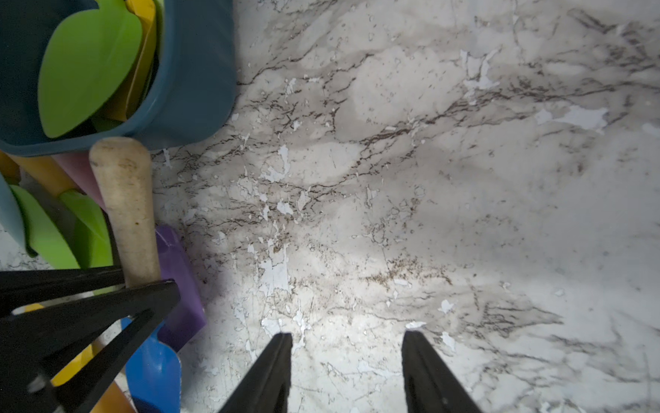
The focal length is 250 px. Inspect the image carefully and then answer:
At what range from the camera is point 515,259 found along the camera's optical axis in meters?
0.140

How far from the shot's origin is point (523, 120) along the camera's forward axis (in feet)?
0.446

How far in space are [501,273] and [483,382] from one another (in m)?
0.062

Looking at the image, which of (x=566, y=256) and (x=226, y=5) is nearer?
(x=566, y=256)

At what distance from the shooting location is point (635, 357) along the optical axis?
125mm

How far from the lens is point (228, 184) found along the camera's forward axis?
0.193m

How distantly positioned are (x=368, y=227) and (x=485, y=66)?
110 millimetres

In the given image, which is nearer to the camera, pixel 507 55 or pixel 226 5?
pixel 507 55

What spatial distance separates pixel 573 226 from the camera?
131mm

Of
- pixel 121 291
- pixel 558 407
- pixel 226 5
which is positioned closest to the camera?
pixel 121 291

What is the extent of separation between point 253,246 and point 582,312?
0.668ft

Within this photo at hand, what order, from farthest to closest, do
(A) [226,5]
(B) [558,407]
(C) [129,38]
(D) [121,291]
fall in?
(C) [129,38], (A) [226,5], (B) [558,407], (D) [121,291]

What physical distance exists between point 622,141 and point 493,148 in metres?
0.060

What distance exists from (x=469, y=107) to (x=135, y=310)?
0.649ft

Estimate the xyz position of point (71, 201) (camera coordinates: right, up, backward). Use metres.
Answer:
(-0.222, 0.004, -0.227)

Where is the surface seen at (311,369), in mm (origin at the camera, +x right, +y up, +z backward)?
(-13, -108, -179)

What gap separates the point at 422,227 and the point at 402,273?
30 mm

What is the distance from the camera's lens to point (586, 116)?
12.7 centimetres

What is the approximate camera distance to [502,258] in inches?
5.58

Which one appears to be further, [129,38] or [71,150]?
[129,38]

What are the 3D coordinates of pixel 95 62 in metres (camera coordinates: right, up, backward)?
(-0.173, 0.099, -0.194)

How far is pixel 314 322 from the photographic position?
0.581 feet

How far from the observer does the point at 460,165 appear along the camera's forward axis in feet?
0.480
